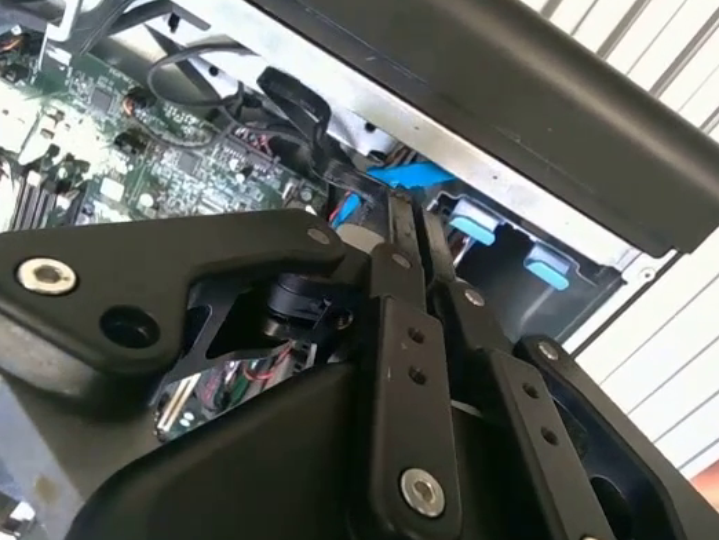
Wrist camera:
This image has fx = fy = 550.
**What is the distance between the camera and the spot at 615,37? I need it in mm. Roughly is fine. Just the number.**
279

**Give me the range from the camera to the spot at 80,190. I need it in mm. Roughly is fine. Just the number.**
359

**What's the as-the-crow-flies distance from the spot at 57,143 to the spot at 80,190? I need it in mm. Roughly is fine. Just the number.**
32

